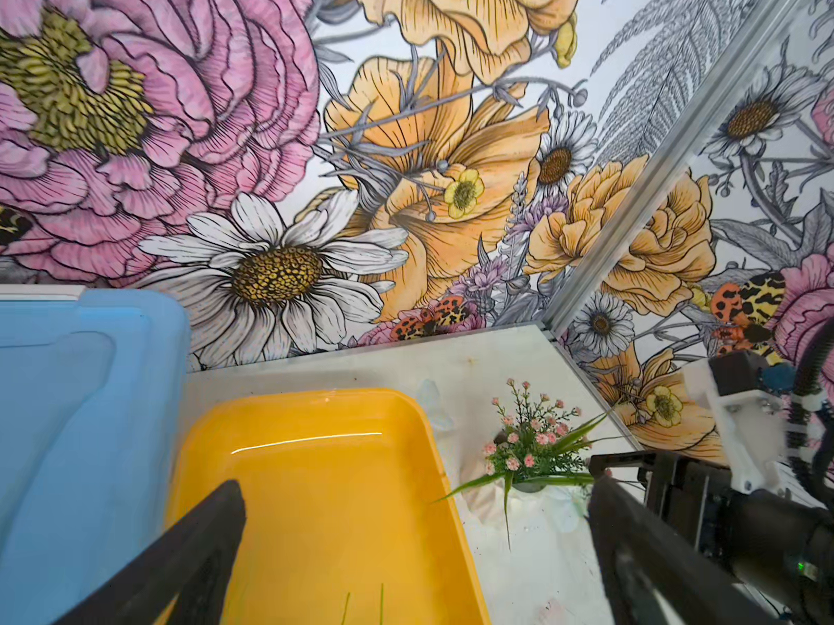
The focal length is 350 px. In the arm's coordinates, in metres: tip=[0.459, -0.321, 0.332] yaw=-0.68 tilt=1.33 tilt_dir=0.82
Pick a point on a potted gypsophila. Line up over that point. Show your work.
Potted gypsophila: pixel (534, 452)
Spot straight below the gripper: (341, 616)
Error right in the image ≈ 0.178 m
Error up in the image ≈ 0.136 m
Image right, in the arm's axes = (cos(yaw), sin(yaw)) = (cos(-0.68), sin(-0.68)) = (0.778, -0.629)
Image up, in the arm's axes = (-sin(yaw), cos(yaw)) = (0.629, 0.778)
Move = error right × image right + error up × image up = 0.178 × (0.778, -0.629) + 0.136 × (0.629, 0.778) = (0.224, -0.006) m
Goal = tip + move = (0.459, -0.321) + (0.224, -0.006) = (0.683, -0.327) m
Length of the move = √(0.224² + (-0.006)²) = 0.224 m
Lined up to begin with (within 0.02 m)? 0.224 ≥ 0.02, so no
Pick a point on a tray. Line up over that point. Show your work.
Tray: pixel (354, 539)
Spot straight below the gripper: (341, 616)
Error right in the image ≈ 0.023 m
Error up in the image ≈ 0.086 m
Image right, in the arm's axes = (cos(yaw), sin(yaw)) = (cos(-0.68), sin(-0.68)) = (0.778, -0.629)
Image up, in the arm's axes = (-sin(yaw), cos(yaw)) = (0.629, 0.778)
Move = error right × image right + error up × image up = 0.023 × (0.778, -0.629) + 0.086 × (0.629, 0.778) = (0.072, 0.052) m
Goal = tip + move = (0.459, -0.321) + (0.072, 0.052) = (0.531, -0.269) m
Length of the move = √(0.072² + 0.052²) = 0.089 m
Lined up to begin with (within 0.02 m)? 0.089 ≥ 0.02, so no
